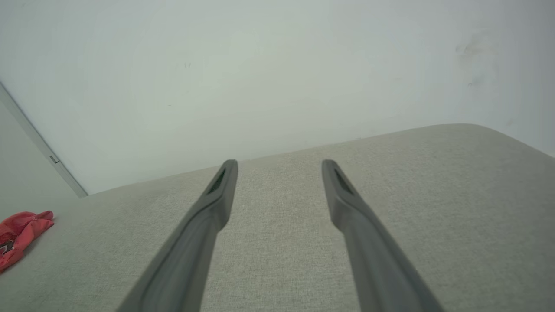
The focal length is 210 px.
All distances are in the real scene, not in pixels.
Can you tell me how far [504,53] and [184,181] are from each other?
0.859 m

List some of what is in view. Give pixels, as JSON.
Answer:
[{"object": "garment", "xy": [19, 236]}]

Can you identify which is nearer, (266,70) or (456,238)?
(456,238)

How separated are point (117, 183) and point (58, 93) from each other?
0.363m

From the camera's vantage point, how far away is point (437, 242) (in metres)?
0.219

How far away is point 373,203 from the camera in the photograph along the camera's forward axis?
28.5 cm

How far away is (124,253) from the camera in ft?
1.053

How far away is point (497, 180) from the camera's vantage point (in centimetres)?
26.9

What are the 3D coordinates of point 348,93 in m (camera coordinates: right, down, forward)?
(0.198, -0.168, 0.583)

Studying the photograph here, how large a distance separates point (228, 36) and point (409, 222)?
567 mm

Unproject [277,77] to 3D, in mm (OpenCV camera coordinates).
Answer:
(1, -211, 581)

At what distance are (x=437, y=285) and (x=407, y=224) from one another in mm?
71

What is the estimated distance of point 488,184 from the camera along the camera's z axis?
0.266 meters

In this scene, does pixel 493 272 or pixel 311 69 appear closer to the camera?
pixel 493 272

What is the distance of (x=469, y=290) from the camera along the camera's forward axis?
175 mm

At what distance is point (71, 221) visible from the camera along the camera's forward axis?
474 mm

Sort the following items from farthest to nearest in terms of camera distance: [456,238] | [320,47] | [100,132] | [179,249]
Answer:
[100,132] > [320,47] > [456,238] > [179,249]

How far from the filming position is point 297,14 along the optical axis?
511mm
